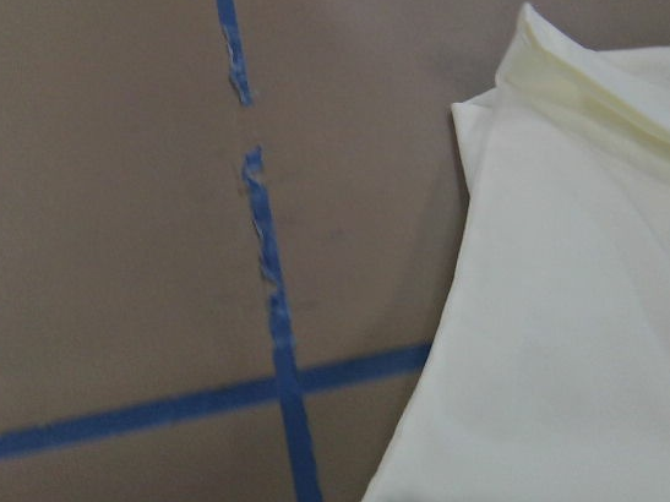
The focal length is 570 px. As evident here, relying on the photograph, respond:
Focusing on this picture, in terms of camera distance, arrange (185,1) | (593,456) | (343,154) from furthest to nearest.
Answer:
(185,1) → (343,154) → (593,456)

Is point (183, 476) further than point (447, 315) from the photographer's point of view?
No

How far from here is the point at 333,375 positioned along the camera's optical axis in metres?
0.232

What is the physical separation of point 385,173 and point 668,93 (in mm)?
144

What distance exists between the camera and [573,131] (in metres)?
0.277

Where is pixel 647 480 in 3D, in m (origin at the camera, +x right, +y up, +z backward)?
(0.112, -0.082, -0.207)

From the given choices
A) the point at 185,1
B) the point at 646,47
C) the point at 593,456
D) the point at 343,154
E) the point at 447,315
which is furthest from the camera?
the point at 185,1

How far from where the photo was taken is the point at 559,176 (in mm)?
265

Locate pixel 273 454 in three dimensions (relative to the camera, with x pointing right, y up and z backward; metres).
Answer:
(-0.024, -0.079, -0.219)

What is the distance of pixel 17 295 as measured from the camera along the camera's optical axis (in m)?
0.256

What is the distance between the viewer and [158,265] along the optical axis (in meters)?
0.259

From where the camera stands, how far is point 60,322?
9.79 inches

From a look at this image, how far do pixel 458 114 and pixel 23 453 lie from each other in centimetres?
24.8

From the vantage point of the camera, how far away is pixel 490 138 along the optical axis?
277 mm

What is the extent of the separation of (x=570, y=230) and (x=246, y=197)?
0.485ft

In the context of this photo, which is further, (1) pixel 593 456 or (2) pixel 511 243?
(2) pixel 511 243

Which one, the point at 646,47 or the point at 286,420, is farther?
the point at 646,47

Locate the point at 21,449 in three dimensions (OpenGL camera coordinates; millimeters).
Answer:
(-126, -80, -225)

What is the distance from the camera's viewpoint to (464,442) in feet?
0.701

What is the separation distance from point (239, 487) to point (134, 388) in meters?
0.061

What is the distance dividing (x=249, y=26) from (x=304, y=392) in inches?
8.43

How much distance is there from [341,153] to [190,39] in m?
0.121

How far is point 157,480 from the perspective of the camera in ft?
0.711
